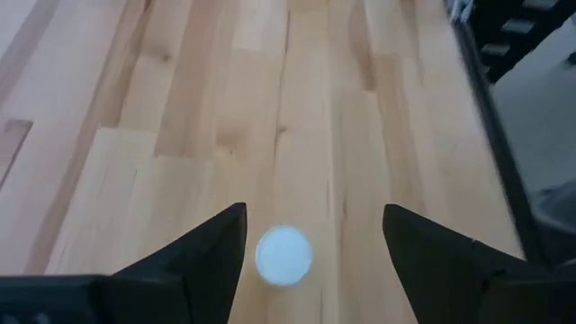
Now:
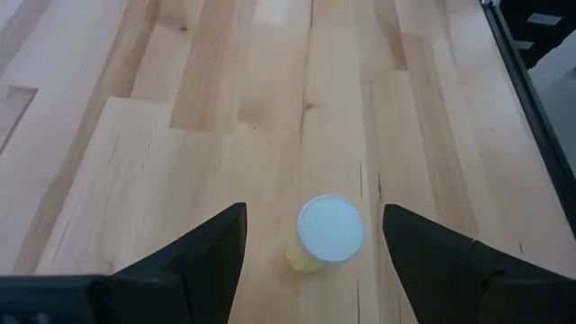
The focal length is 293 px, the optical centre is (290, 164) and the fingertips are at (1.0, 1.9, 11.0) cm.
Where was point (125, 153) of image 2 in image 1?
[115, 180]
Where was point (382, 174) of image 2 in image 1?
[347, 192]
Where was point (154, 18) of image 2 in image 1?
[138, 49]
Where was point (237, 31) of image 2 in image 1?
[216, 59]
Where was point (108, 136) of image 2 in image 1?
[99, 164]
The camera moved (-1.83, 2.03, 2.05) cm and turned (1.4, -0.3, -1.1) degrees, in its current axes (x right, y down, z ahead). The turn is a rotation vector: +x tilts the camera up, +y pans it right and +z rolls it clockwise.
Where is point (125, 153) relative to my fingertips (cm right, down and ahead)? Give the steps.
Same point in image 1: (115, 180)
Lens distortion: small
Without the rotation = (115, 180) rotated by (-1.4, 0.3, 1.1) degrees = (116, 184)
Disparity in y = 184 - 153 = 31 px
Pixels from centre = 184 - 164 = 20 px
Depth = (focal length * move down - pixels from centre * move ahead) / disparity = (293 * 2.03 - 20 * 2.05) / 31 = (594.79 - 41) / 31 = 553.79 / 31 = 17.9 cm
Right of the camera = (x - centre x) * depth / focal length = (125 - 290) * 17.9 / 293 = -10.1 cm
Down from the camera = (y - centre y) * depth / focal length = (153 - 164) * 17.9 / 293 = -0.7 cm
From the fingertips = (right, down, depth) - fingertips = (-10.1, -0.7, 17.9) - (1.0, 1.9, 11.0) = (-11.1, -2.6, 6.9) cm
Between the fingers? no
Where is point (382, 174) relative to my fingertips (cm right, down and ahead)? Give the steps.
Same point in image 1: (347, 192)
Lens distortion: small
Without the rotation = (347, 192) rotated by (-1.4, 0.3, 1.1) degrees = (348, 200)
Disparity in x = 348 - 382 = -34 px
Pixels from centre = 348 - 290 = 58 px
Depth = (focal length * move right - pixels from centre * move ahead) / disparity = (293 * (-1.83) - 58 * 2.05) / (-34) = (-536.19 - 118.9) / (-34) = -655.09 / (-34) = 19.3 cm
Right of the camera = (x - centre x) * depth / focal length = (382 - 290) * 19.3 / 293 = 6.1 cm
Down from the camera = (y - centre y) * depth / focal length = (174 - 164) * 19.3 / 293 = 0.7 cm
From the fingertips = (right, down, depth) - fingertips = (6.1, 0.7, 19.3) - (1.0, 1.9, 11.0) = (5.1, -1.2, 8.3) cm
Between the fingers? no
